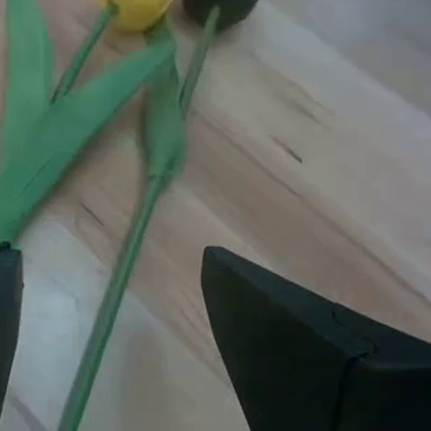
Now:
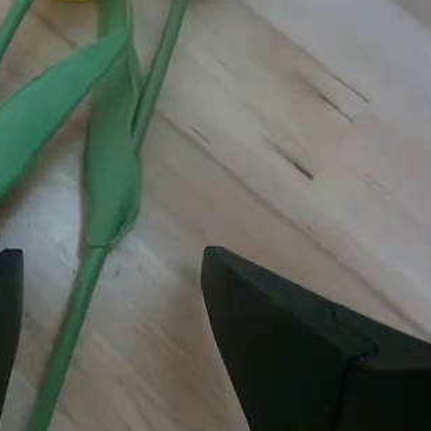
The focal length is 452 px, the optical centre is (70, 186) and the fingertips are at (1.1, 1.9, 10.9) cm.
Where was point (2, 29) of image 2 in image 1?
[86, 41]
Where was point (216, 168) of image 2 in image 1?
[235, 148]
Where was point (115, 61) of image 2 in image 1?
[162, 66]
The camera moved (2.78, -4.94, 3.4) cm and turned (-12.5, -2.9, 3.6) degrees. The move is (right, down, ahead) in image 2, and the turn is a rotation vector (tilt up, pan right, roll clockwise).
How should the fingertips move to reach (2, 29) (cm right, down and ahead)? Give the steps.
Match in image 1: (86, 41)
Lens distortion: small
Without the rotation = (86, 41) rotated by (12.5, 2.9, -3.6) degrees = (98, -80)
Disparity in y = -80 - 29 = -109 px
Pixels from centre = -80 - 186 = -266 px
Depth = (focal length * move down - pixels from centre * move ahead) / disparity = (452 * (-4.94) - (-266) * 3.4) / (-109) = (-2232.88 - (-904.4)) / (-109) = -1328.48 / (-109) = 12.2 cm
Right of the camera = (x - centre x) * depth / focal length = (2 - 70) * 12.2 / 452 = -1.8 cm
Down from the camera = (y - centre y) * depth / focal length = (29 - 186) * 12.2 / 452 = -4.2 cm
Offset = (right, down, depth) - fingertips = (-1.8, -4.2, 12.2) - (1.1, 1.9, 10.9) = (-2.9, -6.1, 1.3) cm
Between the fingers? no
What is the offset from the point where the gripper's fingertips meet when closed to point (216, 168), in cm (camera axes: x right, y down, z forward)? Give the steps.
Match in image 1: (235, 148)
Lens distortion: small
Without the rotation = (235, 148) rotated by (12.5, 2.9, -3.6) degrees = (264, 31)
Disparity in y = 31 - 168 = -137 px
Pixels from centre = 31 - 186 = -155 px
Depth = (focal length * move down - pixels from centre * move ahead) / disparity = (452 * (-4.94) - (-155) * 3.4) / (-137) = (-2232.88 - (-527)) / (-137) = -1705.88 / (-137) = 12.5 cm
Right of the camera = (x - centre x) * depth / focal length = (216 - 70) * 12.5 / 452 = 4.0 cm
Down from the camera = (y - centre y) * depth / focal length = (168 - 186) * 12.5 / 452 = -0.5 cm
Offset = (right, down, depth) - fingertips = (4.0, -0.5, 12.5) - (1.1, 1.9, 10.9) = (2.9, -2.4, 1.6) cm
Between the fingers? no
